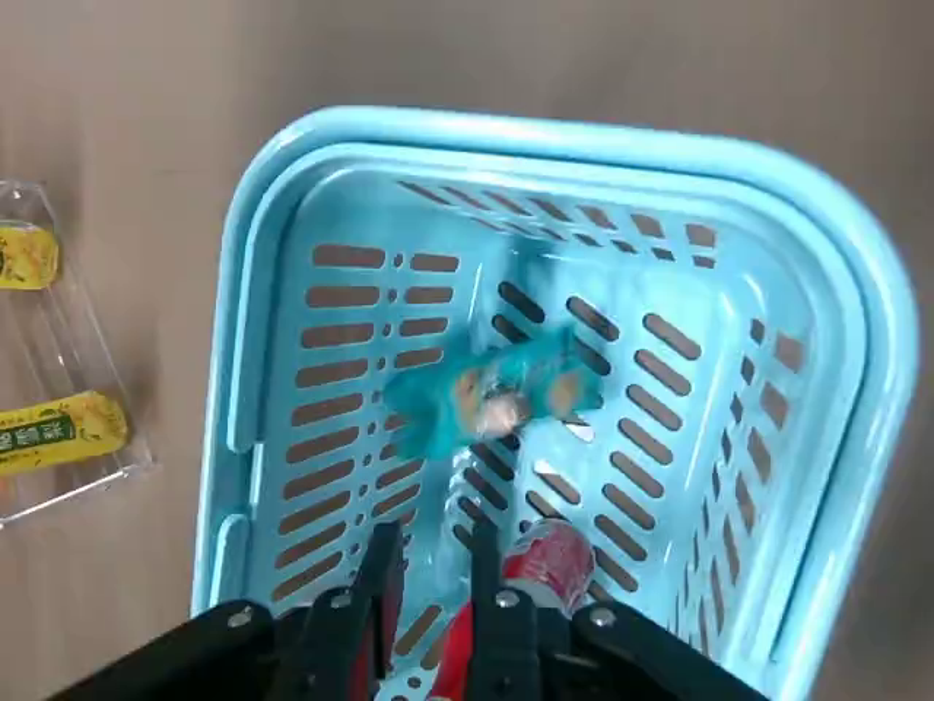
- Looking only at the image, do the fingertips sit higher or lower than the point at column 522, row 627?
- The fingertips are higher in the image.
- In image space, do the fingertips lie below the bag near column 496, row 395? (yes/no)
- Yes.
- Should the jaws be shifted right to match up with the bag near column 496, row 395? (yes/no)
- yes
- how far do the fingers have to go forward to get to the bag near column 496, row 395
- Estimated 7.1 in.
